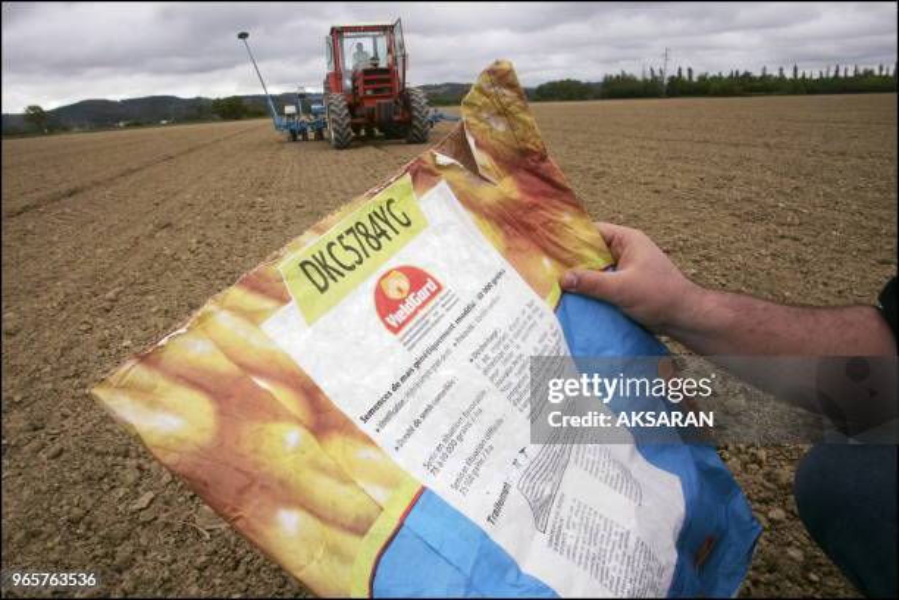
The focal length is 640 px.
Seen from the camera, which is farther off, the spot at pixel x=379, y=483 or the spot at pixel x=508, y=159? The spot at pixel x=508, y=159
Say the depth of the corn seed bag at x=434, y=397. 20.1 inches
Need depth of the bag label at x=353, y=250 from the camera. 21.5 inches
